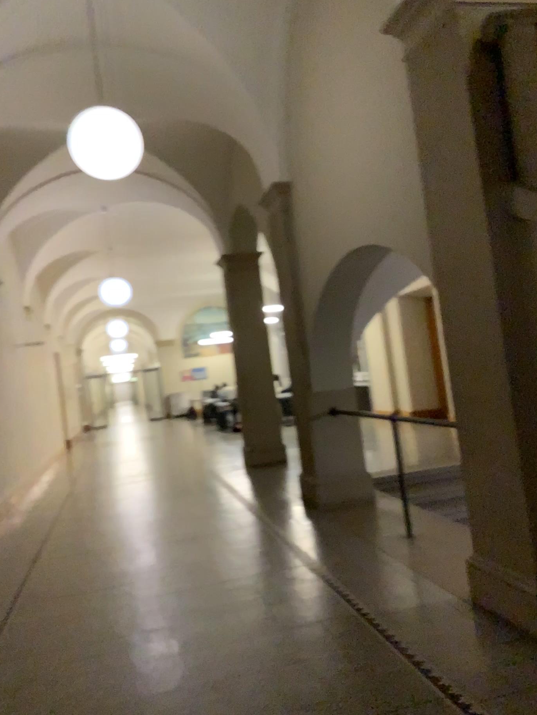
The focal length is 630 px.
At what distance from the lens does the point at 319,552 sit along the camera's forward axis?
4.75 metres

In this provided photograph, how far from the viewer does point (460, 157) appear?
315 centimetres

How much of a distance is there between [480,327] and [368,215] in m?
1.78

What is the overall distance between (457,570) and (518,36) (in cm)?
310

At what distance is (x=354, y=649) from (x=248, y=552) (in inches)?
74.9

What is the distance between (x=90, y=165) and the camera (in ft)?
14.4

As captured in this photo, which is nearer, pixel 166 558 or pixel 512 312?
pixel 512 312

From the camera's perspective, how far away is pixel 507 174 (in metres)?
2.99

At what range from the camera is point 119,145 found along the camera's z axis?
4.41 m

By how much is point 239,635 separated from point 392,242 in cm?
269

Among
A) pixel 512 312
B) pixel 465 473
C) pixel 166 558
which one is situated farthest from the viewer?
pixel 166 558

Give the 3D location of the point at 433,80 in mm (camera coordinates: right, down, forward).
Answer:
(884, -1482, 3348)

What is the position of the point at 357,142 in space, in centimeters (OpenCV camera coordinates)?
(67, -162, 472)

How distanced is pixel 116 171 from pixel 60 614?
3034 mm

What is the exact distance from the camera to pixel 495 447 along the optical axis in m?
3.20

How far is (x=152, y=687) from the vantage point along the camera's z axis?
300 cm

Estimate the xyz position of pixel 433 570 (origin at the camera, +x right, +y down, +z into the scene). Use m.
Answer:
(1.07, 1.39, 4.13)

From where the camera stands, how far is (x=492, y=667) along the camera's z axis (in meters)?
2.79

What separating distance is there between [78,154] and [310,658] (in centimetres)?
350

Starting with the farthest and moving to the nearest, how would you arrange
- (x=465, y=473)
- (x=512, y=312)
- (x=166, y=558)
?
1. (x=166, y=558)
2. (x=465, y=473)
3. (x=512, y=312)

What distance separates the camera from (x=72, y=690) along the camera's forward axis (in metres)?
3.07

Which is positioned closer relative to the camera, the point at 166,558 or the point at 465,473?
the point at 465,473
